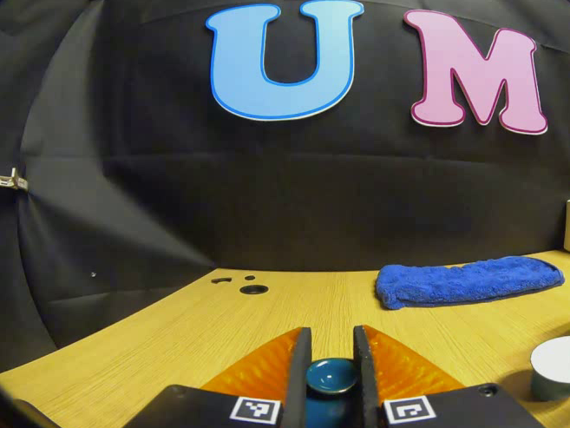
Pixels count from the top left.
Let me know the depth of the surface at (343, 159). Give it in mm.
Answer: Around 529 mm.
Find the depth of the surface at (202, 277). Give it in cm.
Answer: The depth is 60.8 cm.
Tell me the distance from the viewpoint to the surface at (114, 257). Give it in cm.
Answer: Around 55.5 cm.
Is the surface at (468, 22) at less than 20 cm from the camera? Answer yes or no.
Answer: no
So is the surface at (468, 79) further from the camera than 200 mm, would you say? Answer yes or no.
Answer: yes
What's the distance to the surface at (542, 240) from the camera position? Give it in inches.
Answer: Roughly 19.9 in.
